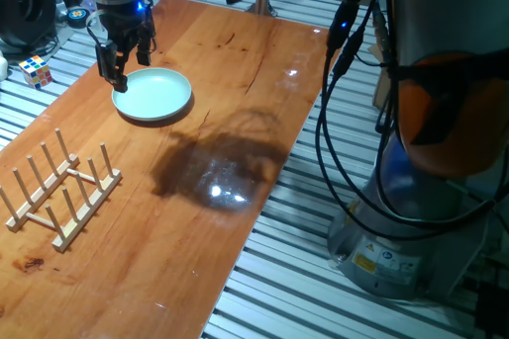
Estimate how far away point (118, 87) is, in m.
0.787
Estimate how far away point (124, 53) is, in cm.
75.5
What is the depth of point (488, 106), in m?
0.451
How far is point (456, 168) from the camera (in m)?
0.485
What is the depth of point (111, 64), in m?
0.735
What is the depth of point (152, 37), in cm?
82.8
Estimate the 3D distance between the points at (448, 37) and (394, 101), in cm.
9.0
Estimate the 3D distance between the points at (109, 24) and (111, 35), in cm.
1.9
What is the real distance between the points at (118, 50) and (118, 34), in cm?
3.2
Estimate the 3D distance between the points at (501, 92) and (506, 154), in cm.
7.0
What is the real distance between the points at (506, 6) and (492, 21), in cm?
1.6
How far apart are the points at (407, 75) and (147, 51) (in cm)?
48.1
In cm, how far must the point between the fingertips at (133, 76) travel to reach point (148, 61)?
4.3
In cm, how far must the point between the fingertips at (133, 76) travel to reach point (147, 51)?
5.2
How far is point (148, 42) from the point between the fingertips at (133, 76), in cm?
6.6
